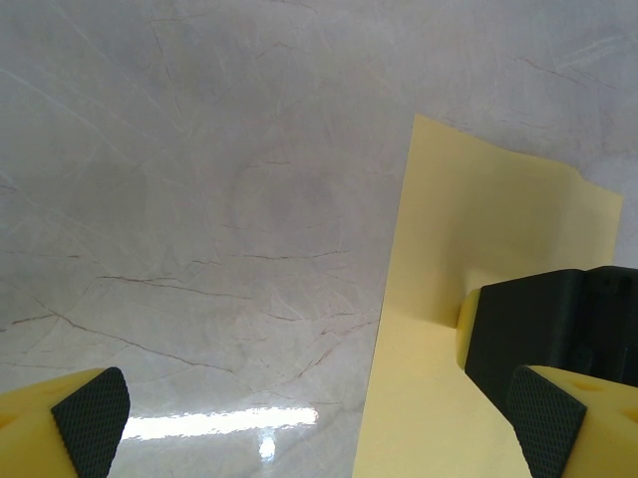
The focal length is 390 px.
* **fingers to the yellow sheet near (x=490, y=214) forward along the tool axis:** 0.117 m.
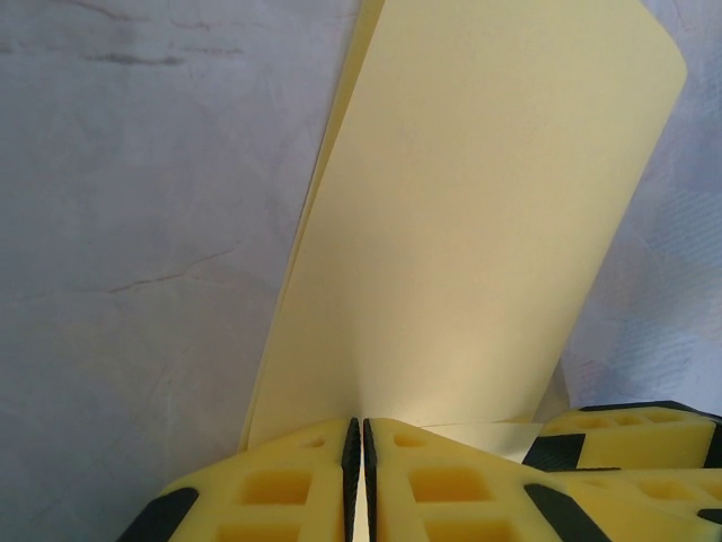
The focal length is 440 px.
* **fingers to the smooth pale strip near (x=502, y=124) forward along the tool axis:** 0.027 m.
